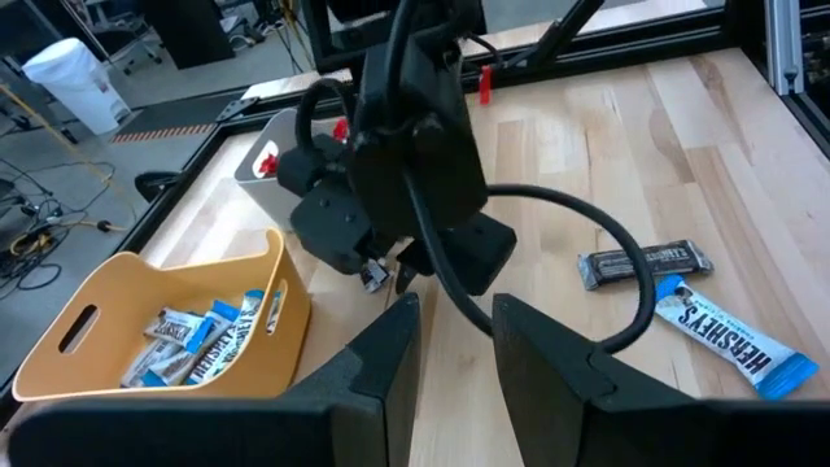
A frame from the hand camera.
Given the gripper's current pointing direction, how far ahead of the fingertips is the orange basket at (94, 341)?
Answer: 0.217 m
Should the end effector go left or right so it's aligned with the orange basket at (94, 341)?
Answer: Left
